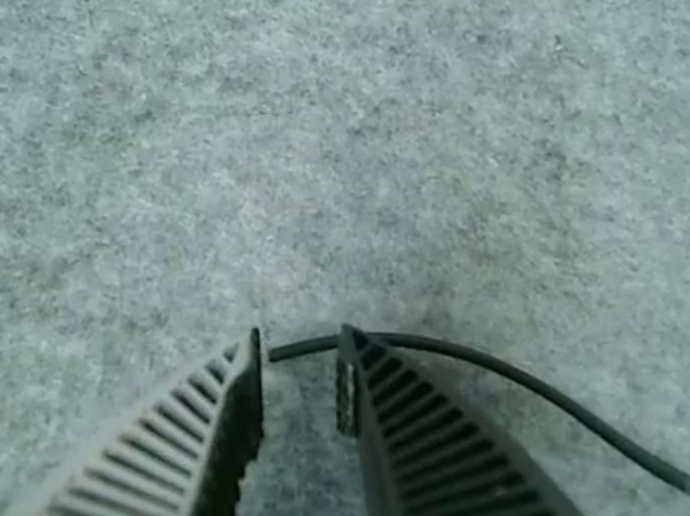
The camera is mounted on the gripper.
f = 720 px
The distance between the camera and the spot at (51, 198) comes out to 18 cm.
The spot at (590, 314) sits 20 cm from the camera.
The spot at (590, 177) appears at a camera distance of 21 cm.
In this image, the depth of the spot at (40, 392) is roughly 16 cm.
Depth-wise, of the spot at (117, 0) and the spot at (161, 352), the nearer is the spot at (161, 352).
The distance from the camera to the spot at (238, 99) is 20 cm.
